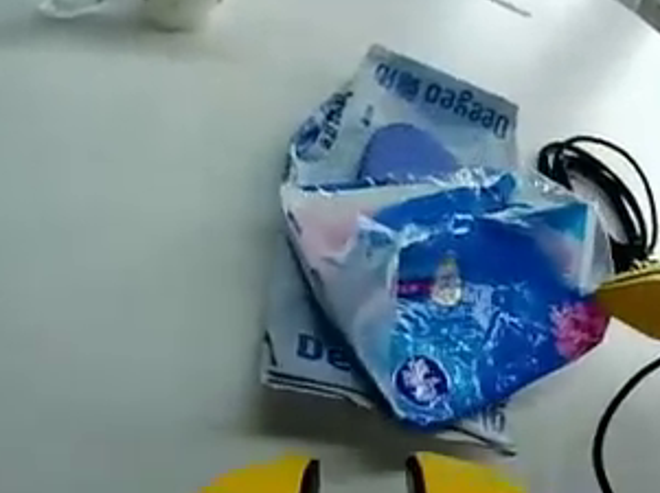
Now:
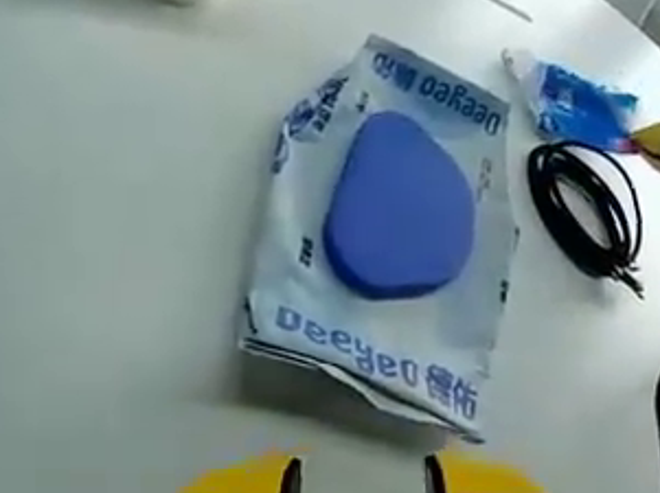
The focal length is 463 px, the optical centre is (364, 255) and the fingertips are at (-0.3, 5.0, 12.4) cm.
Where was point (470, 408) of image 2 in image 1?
[499, 421]
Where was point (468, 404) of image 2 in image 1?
[496, 417]
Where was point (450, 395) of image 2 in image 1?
[478, 410]
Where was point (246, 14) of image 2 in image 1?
[242, 34]
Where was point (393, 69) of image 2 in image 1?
[396, 79]
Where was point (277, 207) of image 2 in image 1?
[289, 231]
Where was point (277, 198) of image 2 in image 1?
[289, 222]
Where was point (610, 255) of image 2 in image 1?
[628, 249]
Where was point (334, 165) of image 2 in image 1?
[345, 183]
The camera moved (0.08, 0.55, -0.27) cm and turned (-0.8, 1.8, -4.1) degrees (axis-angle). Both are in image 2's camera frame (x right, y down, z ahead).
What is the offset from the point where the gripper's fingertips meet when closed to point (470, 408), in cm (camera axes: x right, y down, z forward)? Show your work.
Same point in image 1: (499, 421)
Lens distortion: too large to triangulate
Depth ≈ 17.4 cm
Right of the camera ≈ 4.2 cm
Down from the camera ≈ 6.1 cm
Offset = (right, down, depth) − fingertips = (4.2, 6.1, 17.4) − (-0.3, 5.0, 12.4) = (4.5, 1.1, 5.0) cm
Between the fingers? no
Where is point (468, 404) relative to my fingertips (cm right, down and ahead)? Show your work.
Same point in image 1: (496, 417)
Lens distortion: too large to triangulate
Depth ≈ 17.5 cm
Right of the camera ≈ 4.1 cm
Down from the camera ≈ 6.0 cm
Offset = (right, down, depth) − fingertips = (4.1, 6.0, 17.5) − (-0.3, 5.0, 12.4) = (4.4, 1.0, 5.1) cm
Between the fingers? no
